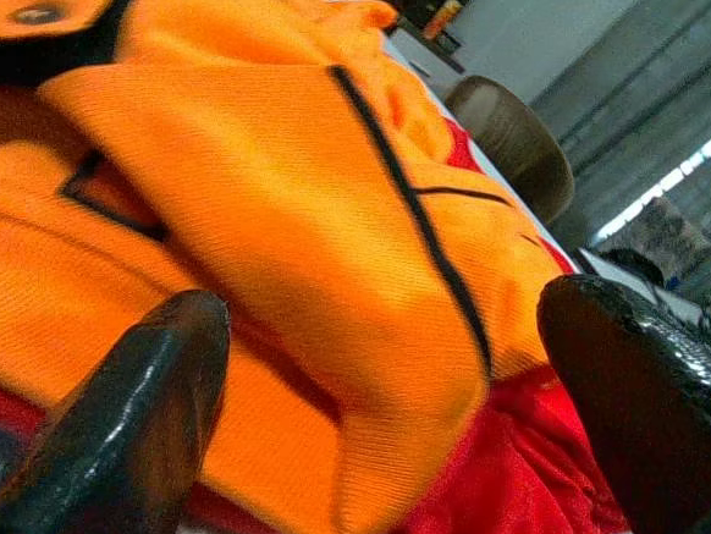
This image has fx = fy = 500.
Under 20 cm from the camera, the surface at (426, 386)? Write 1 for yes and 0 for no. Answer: 1
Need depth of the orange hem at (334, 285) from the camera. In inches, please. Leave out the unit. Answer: 4.2
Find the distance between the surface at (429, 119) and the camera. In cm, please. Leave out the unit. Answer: 38.0
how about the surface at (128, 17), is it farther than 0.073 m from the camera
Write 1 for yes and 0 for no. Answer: 1
